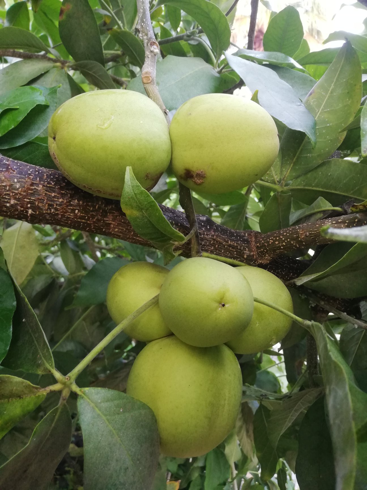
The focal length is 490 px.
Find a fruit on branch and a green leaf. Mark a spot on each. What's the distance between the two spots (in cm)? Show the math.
Fruit on branch: at (109, 140), depth ≈ 30.8 cm
Green leaf: at (324, 114), depth ≈ 39.9 cm
Gap across the image ≈ 16.8 cm
Depth gap = 39.9 - 30.8 = 9.1 cm
Straight-line distance = √(gap across the image² + depth gap²) = √(16.8² + 9.1²) = 19.1 cm
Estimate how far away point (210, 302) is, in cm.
30.1
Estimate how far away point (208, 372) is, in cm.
33.6
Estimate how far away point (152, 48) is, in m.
0.391
